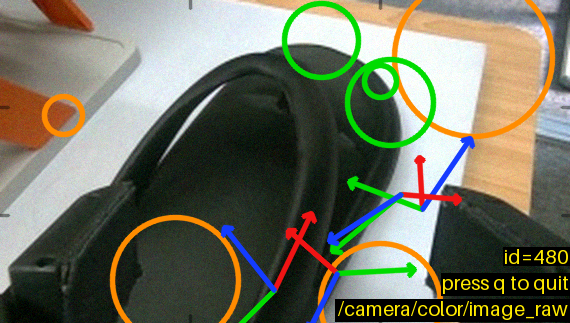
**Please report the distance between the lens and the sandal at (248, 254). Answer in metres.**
0.199 m.

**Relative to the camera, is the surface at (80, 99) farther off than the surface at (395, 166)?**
Yes.

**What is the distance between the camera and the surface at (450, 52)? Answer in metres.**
0.335 m.

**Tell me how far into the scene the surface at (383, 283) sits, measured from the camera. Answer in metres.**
0.213 m.

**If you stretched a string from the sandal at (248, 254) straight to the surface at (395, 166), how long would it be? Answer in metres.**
0.094 m.

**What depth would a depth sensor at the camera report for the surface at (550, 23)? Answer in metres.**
1.480 m.

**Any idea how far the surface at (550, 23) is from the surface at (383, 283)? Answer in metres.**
1.556 m.

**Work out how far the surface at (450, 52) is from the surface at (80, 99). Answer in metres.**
0.258 m.

